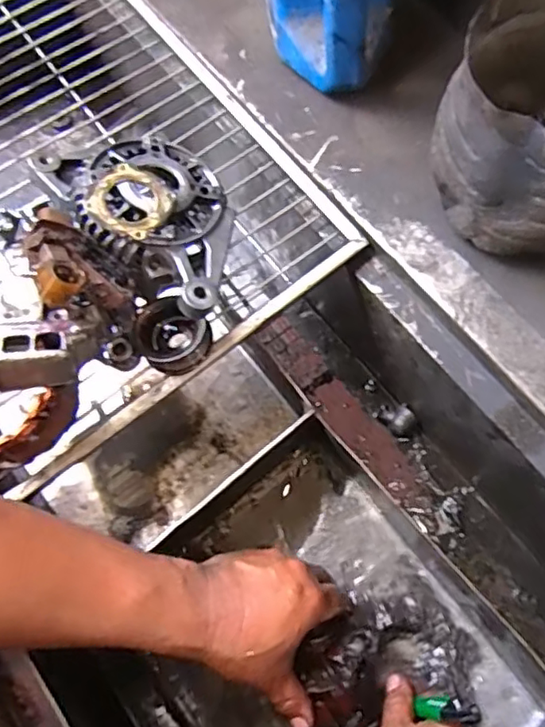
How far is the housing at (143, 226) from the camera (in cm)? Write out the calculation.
Edges: (43, 153), (212, 310)
Real span ≈ 18.3 cm
Apparent span = √((212 - 43)² + (310 - 153)²) = 231 px
Focal length ≈ 600 px
Depth = focal length × real span / apparent span = 600 × 18.3 / 231 = 47.5 cm
